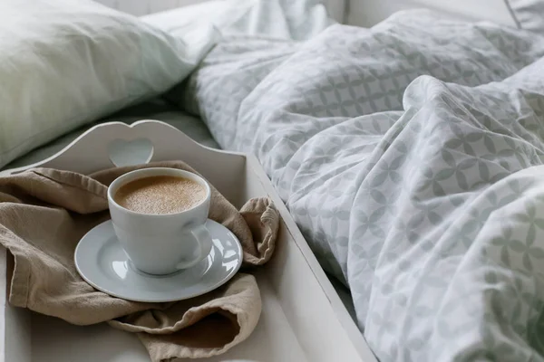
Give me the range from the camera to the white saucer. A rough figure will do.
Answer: About 84 cm
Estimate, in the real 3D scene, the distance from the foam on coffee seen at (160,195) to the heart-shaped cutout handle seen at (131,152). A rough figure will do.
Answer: About 14 cm
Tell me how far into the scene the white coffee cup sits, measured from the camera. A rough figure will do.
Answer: About 82 cm
